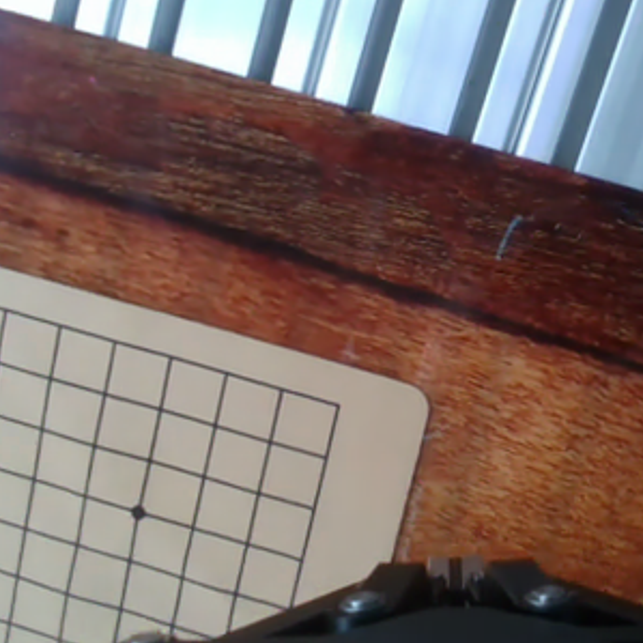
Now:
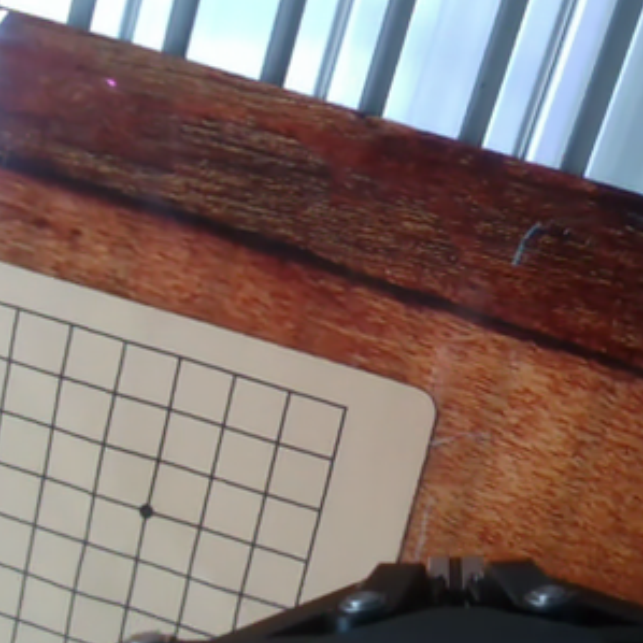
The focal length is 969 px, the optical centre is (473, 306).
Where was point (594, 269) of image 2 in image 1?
[586, 264]
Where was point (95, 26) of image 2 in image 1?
[80, 24]
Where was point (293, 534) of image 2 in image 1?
[287, 533]
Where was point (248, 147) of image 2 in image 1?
[236, 144]
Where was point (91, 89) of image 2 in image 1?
[77, 87]
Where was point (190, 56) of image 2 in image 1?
[176, 54]
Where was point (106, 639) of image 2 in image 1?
[100, 642]
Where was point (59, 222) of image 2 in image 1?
[45, 222]
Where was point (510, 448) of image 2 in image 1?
[504, 443]
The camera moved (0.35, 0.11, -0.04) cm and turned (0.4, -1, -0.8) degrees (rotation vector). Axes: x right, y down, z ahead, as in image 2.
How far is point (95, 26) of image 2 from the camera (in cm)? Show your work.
In image 1: (80, 24)
Lens distortion: small
Without the rotation = (80, 24) rotated by (-0.4, 1, 0.8) degrees = (104, 28)
Disparity in x = 104 - 95 = 9 px, too small to triangulate
Depth ~ 37.8 cm
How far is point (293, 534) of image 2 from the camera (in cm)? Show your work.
In image 1: (287, 533)
Lens distortion: small
Without the rotation = (287, 533) rotated by (-0.4, 1, 0.8) degrees = (301, 537)
Disparity in x = 301 - 293 = 8 px, too small to triangulate
Depth ~ 39.9 cm
